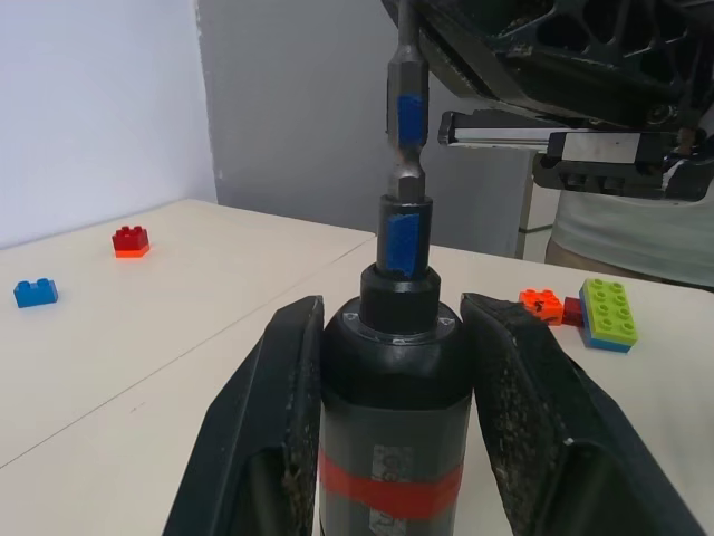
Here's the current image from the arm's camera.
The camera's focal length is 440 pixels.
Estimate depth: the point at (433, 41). That's 7.5 centimeters.
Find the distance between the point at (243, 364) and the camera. Estimated at 7.3 centimeters.
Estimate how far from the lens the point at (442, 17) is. Its depth is about 6.8 centimeters.
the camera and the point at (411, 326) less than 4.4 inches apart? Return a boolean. true
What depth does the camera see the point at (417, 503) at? 8.6 centimeters from the camera.
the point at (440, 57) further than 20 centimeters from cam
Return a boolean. false
